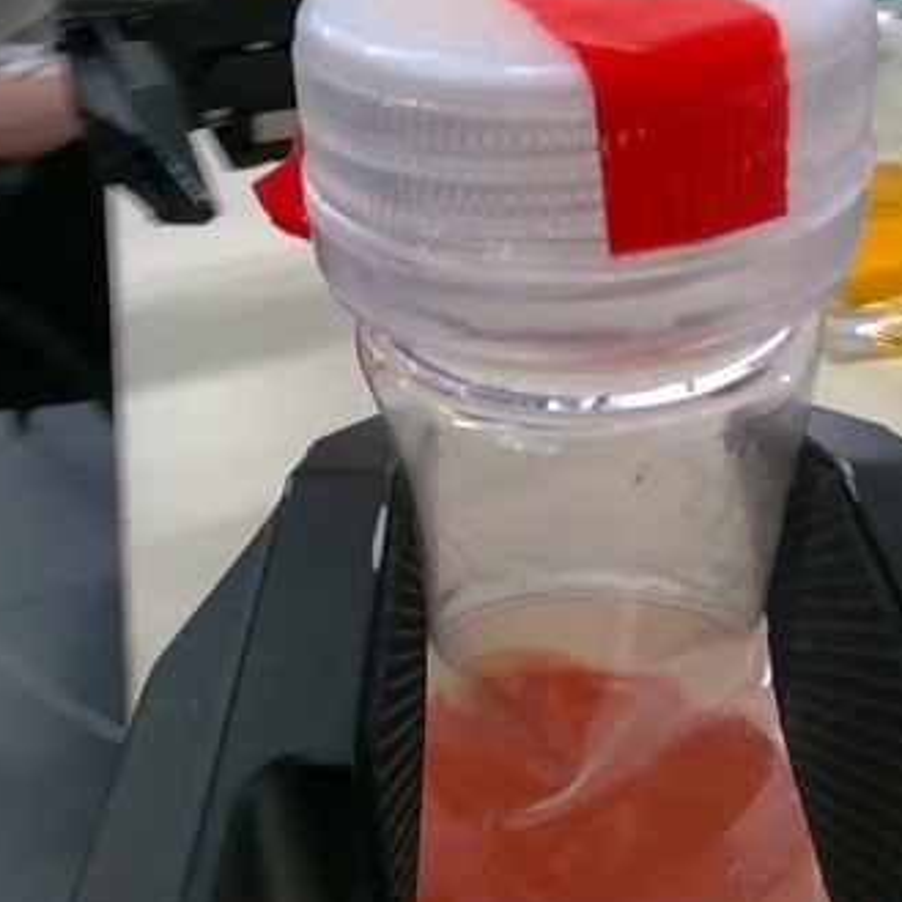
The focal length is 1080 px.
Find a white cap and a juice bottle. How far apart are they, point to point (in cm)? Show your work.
White cap: at (448, 116), depth ≈ 6.1 cm
Juice bottle: at (588, 149), depth ≈ 6.0 cm
Gap in the image plane ≈ 0.8 cm
Depth gap = 6.1 − 6.0 = 0.1 cm
Distance = √(gap in the image plane² + depth gap²) = √(0.8² + 0.1²) = 0.8 cm
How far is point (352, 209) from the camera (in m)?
0.067
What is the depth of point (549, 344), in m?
0.067
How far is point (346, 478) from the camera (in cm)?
8.0
